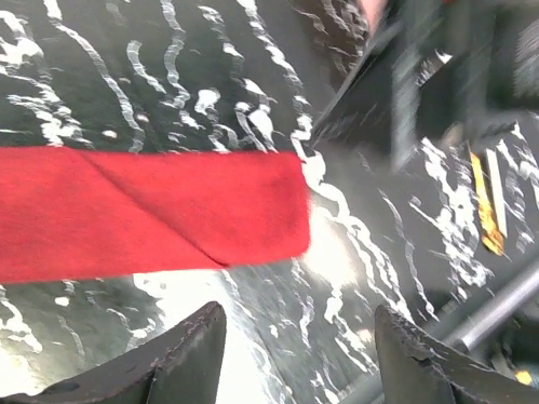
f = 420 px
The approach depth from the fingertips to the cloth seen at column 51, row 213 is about 11.6 cm.
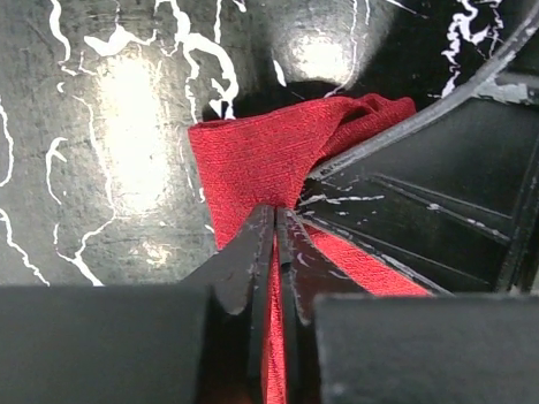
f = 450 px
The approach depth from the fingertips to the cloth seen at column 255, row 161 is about 1.5 cm.
